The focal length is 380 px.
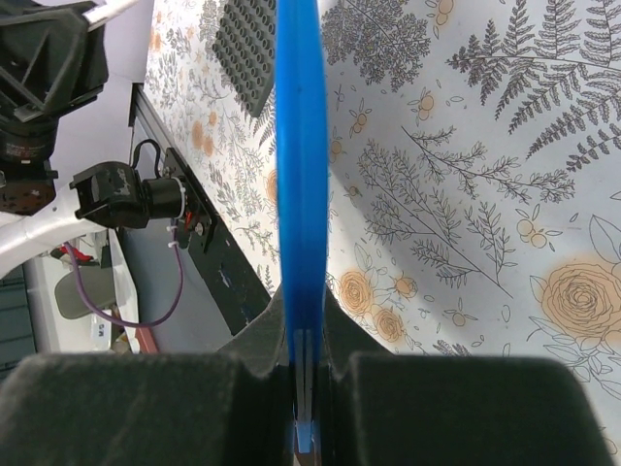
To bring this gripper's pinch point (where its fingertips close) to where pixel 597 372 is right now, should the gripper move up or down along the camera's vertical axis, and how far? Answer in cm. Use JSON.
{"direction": "down", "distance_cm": 5.2}

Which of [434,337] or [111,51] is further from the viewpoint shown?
[111,51]

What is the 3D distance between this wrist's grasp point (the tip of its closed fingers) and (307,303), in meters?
0.077

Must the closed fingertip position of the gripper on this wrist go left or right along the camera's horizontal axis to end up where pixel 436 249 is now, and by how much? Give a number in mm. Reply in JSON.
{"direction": "right", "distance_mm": 89}

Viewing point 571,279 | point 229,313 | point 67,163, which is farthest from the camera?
point 67,163

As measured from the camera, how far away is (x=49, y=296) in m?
2.285

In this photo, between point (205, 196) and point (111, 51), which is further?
point (111, 51)

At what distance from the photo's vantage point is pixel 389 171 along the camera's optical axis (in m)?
0.290

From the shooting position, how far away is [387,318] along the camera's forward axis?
30.8 centimetres

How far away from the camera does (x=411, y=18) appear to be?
0.857 ft

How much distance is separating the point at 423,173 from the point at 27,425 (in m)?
0.265

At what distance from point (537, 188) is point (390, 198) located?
0.342 feet

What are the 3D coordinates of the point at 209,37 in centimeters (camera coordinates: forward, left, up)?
(49.3, 13.3, 26.1)

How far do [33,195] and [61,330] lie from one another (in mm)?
2224

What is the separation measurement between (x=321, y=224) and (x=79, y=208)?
53.4 cm

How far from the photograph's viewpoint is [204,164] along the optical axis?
0.543m

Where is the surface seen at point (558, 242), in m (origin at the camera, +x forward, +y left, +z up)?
(0.207, -0.135, -0.003)

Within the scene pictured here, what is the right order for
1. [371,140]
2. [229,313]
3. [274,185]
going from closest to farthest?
1. [371,140]
2. [274,185]
3. [229,313]

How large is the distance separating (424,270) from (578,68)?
148mm

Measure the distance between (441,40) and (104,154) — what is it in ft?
2.536

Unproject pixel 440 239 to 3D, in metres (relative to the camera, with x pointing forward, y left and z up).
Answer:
(0.263, -0.089, -0.001)

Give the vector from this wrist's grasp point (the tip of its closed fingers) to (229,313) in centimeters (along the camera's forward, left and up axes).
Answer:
(38.1, 11.2, -8.6)

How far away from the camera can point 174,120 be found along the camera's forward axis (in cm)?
61.4

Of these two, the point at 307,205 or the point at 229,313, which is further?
the point at 229,313

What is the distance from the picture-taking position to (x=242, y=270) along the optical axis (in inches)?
19.30

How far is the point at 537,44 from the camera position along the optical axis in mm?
204

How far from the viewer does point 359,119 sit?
12.12 inches
